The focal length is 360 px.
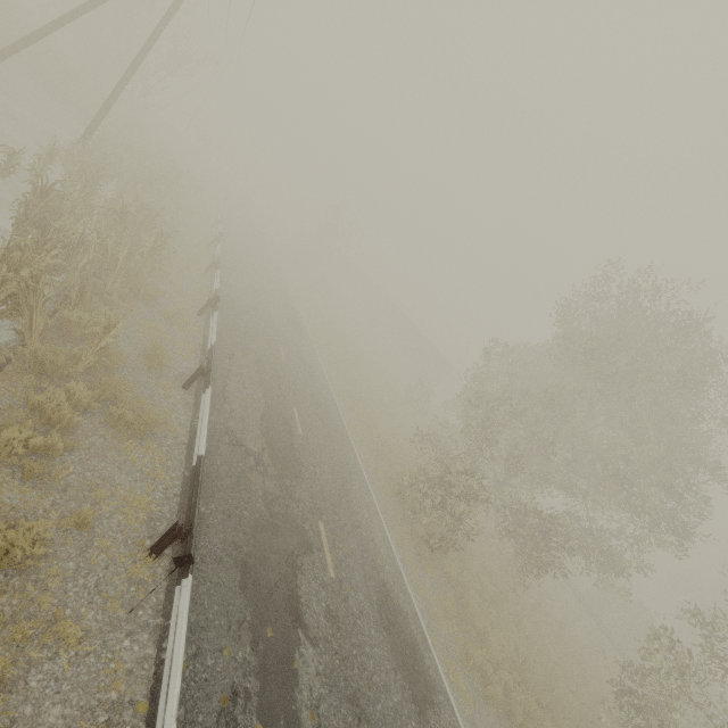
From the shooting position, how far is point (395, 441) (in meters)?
20.8

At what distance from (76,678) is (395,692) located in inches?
236

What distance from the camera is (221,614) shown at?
605 centimetres

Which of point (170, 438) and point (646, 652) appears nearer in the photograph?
point (170, 438)

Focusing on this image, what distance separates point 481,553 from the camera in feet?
61.5

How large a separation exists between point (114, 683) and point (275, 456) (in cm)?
621

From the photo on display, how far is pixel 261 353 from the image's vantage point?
608 inches

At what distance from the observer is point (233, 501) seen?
8.12 metres

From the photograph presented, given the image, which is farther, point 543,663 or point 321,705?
point 543,663

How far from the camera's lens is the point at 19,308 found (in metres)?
7.12

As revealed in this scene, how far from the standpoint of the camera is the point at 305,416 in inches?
555

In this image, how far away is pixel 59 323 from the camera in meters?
8.41

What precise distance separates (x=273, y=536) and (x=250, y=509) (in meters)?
0.80

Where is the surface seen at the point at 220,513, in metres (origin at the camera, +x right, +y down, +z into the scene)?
(-3.00, 3.12, 7.59)

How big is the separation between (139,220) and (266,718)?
16.6m

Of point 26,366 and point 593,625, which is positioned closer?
point 26,366

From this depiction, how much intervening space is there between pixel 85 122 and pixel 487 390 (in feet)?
95.7

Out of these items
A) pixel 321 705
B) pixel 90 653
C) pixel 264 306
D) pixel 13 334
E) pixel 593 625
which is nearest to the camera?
pixel 90 653

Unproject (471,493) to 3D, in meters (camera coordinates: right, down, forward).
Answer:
(4.22, 5.07, 14.30)

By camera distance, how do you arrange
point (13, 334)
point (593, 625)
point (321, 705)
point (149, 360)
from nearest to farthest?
point (321, 705) → point (13, 334) → point (149, 360) → point (593, 625)

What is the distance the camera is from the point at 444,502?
1474 cm
